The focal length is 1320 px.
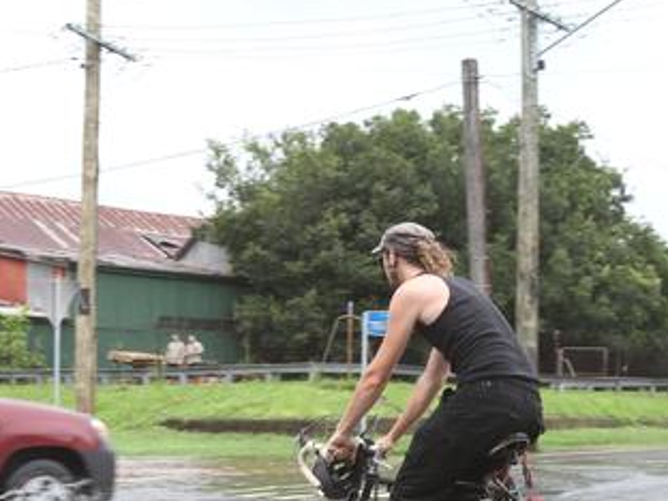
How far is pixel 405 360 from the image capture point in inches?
1747

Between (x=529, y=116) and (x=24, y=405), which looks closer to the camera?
(x=24, y=405)

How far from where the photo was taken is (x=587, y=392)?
38.2m

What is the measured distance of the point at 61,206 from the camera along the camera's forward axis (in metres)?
53.3

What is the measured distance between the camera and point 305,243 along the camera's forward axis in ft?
149

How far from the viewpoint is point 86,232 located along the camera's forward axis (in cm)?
2426

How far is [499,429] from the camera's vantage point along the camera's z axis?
16.6 ft

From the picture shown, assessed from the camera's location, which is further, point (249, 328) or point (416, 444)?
point (249, 328)

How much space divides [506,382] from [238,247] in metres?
44.0

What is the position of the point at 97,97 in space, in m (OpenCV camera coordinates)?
(-4.50, -2.91, 25.15)

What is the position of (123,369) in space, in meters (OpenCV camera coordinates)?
(-6.45, 3.63, 40.25)

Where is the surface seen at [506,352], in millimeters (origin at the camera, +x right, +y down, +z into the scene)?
(676, 399, 5191)

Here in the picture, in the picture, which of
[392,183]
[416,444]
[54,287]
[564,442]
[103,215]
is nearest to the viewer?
[416,444]

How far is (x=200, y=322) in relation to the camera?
47706 mm

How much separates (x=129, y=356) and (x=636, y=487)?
83.5ft

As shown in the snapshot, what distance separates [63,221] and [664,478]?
3724 centimetres

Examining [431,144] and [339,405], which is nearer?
[339,405]

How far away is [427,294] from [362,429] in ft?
3.17

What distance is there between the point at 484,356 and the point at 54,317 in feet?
59.1

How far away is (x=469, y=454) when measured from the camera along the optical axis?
16.7ft

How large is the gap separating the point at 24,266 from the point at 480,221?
24389mm

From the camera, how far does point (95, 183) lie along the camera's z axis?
80.6 feet

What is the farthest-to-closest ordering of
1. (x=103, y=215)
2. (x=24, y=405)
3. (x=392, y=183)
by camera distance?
1. (x=103, y=215)
2. (x=392, y=183)
3. (x=24, y=405)
